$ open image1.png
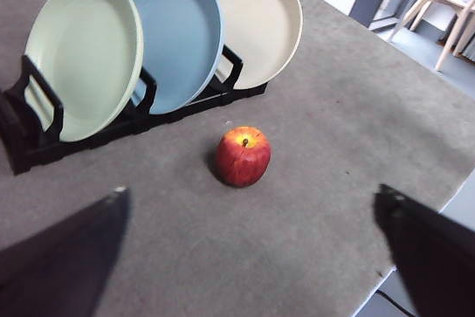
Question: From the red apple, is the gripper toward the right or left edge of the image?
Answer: right

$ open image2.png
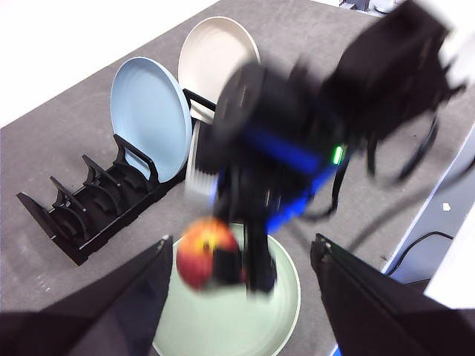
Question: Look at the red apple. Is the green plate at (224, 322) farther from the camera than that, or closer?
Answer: farther

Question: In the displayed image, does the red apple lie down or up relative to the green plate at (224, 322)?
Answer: up

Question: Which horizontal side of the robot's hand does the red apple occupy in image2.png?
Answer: left

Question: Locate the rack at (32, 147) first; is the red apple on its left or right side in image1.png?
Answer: right

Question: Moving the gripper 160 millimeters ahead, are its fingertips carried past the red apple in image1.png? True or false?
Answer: false

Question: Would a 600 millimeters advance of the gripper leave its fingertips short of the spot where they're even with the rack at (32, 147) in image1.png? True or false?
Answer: false

